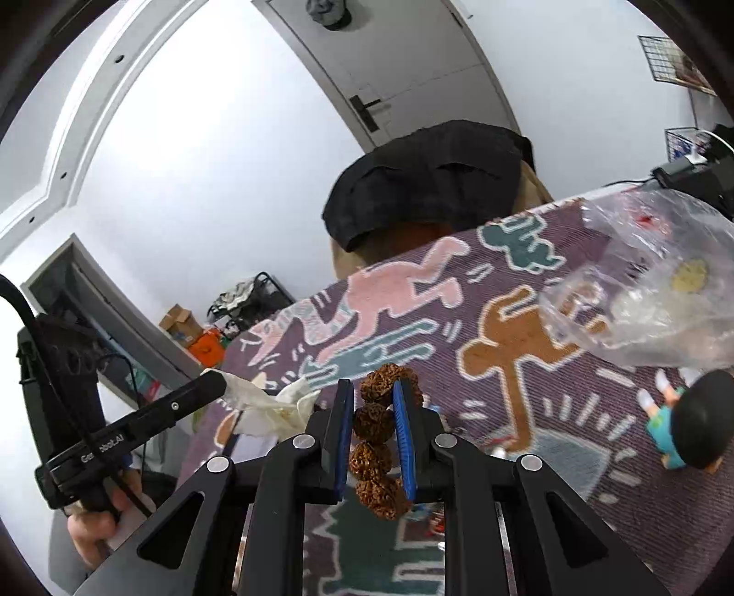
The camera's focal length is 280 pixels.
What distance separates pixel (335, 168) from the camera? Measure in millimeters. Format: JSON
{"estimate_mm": 1467}
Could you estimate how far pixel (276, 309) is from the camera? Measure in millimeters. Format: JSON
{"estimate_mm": 1939}
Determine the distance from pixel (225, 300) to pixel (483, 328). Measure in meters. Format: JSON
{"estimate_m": 1.968}
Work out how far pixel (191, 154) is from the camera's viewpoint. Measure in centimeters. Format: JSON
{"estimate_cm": 133.2}
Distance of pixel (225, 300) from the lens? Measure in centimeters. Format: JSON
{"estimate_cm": 186.9}
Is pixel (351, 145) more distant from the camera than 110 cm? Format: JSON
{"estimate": true}
